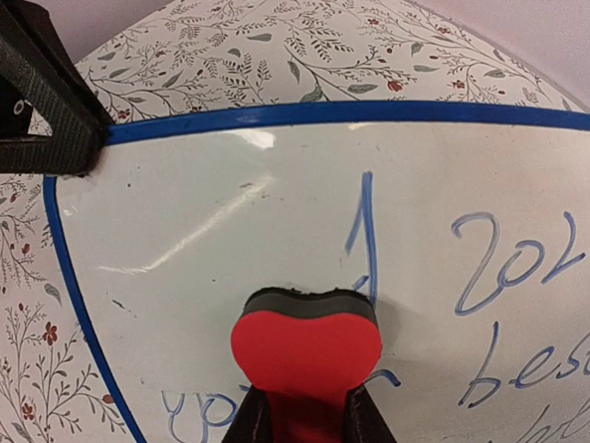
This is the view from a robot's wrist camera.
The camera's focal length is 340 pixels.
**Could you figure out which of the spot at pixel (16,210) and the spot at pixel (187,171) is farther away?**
spot at pixel (16,210)

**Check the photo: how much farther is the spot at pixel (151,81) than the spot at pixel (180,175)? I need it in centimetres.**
26.3

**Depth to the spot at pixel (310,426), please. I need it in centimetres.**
8.2

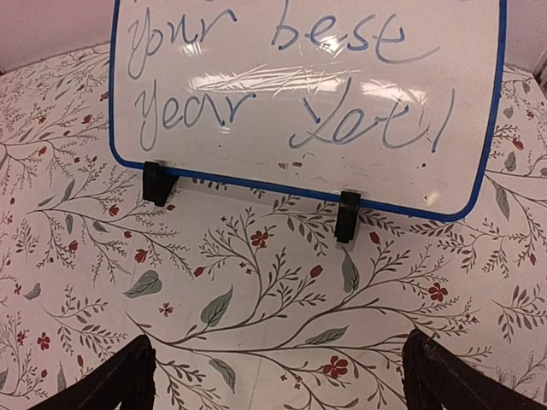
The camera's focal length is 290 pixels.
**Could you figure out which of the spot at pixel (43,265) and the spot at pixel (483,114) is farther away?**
spot at pixel (43,265)

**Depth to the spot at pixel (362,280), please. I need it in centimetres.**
19.3

